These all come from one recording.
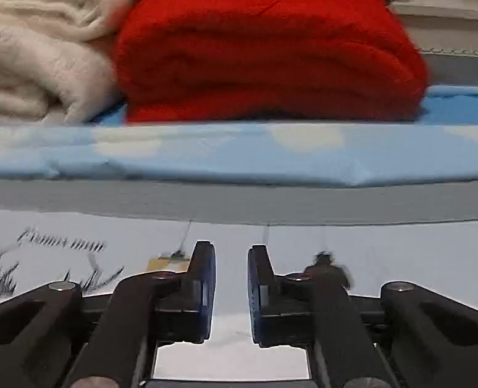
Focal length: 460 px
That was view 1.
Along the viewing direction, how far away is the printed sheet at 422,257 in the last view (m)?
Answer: Depth: 0.493 m.
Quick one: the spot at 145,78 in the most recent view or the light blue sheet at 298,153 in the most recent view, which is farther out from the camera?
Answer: The spot at 145,78 in the most recent view is the farther one.
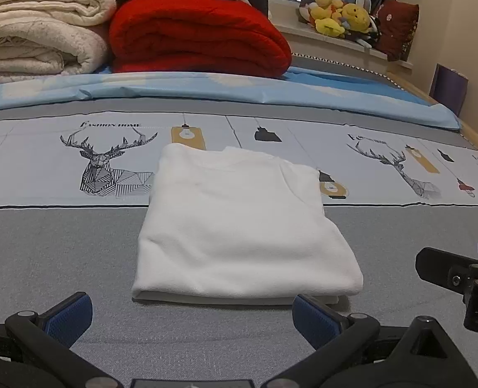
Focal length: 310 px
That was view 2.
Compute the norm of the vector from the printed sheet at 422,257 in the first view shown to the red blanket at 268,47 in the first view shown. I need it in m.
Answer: About 0.440 m.
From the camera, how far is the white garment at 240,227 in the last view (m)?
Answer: Depth: 0.344 m.
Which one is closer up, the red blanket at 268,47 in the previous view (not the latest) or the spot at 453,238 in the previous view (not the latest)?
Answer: It's the spot at 453,238 in the previous view (not the latest).
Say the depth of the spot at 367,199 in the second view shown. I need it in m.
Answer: About 0.523 m.
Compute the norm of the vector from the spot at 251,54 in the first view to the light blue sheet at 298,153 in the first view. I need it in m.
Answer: I get 0.197 m.
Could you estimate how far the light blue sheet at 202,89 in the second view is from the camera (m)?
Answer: Around 0.786 m.
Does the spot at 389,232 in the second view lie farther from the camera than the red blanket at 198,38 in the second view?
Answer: No.
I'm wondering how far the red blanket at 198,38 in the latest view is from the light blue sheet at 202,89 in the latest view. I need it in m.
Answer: Best guess: 0.191 m.
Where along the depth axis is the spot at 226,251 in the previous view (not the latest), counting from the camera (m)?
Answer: I'd say 0.533 m.
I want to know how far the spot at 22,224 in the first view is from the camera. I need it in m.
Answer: Its depth is about 0.580 m.
